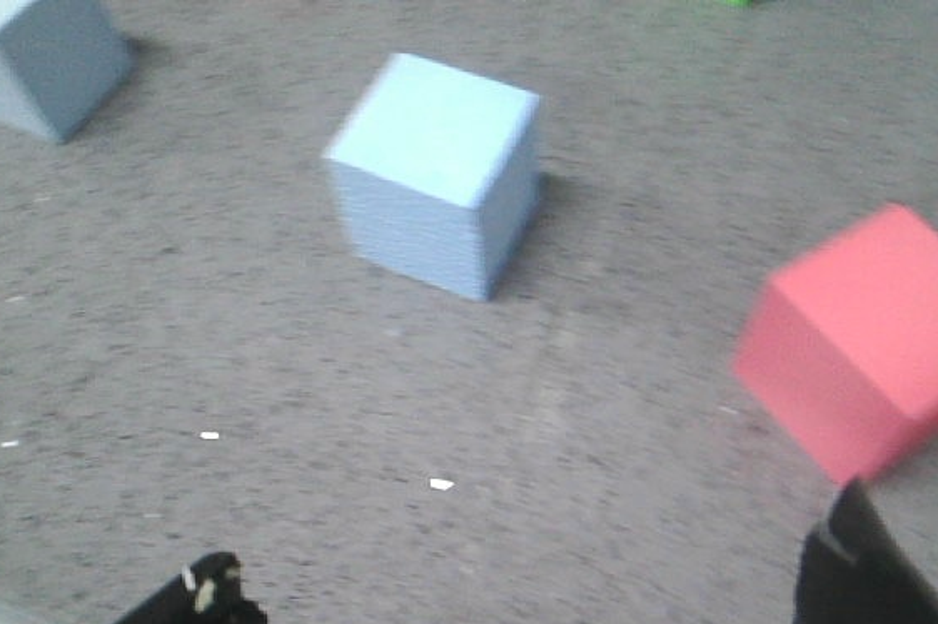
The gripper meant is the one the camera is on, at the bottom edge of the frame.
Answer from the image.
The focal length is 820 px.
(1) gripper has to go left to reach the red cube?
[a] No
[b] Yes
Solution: a
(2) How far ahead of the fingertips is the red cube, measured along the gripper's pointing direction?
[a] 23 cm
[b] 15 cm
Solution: b
